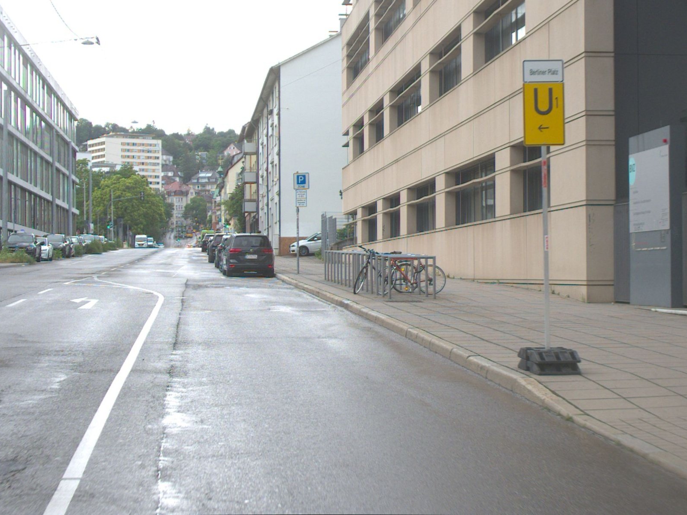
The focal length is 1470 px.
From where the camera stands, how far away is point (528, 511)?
26.8ft

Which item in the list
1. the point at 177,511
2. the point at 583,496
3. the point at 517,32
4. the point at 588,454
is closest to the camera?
the point at 177,511

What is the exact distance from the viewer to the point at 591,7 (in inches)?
1194

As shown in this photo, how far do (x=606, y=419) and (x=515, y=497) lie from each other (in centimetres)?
351

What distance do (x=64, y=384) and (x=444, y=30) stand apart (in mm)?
35590

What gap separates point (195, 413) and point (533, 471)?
3.71 metres

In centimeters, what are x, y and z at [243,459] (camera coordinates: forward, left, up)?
(987, 67, -135)

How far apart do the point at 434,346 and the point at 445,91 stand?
3105cm

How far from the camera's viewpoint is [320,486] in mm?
8885

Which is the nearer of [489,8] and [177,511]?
[177,511]

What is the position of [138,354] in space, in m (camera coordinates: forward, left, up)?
(17.99, 2.51, -1.18)

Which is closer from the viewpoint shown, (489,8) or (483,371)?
(483,371)

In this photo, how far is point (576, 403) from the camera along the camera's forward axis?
12.6 metres

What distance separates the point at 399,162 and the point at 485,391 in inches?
1825

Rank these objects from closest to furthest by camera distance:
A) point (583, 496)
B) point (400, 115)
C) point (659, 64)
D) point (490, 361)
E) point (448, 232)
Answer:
point (583, 496)
point (490, 361)
point (659, 64)
point (448, 232)
point (400, 115)

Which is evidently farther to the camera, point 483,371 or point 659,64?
point 659,64

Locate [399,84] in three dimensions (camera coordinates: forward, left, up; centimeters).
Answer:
(6043, -231, 705)

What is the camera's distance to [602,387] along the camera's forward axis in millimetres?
13400

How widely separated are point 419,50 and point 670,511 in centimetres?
4745

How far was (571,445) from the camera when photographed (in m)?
10.7

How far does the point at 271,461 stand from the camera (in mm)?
9765

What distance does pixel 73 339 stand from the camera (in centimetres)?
2019

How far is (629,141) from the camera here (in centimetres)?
3180
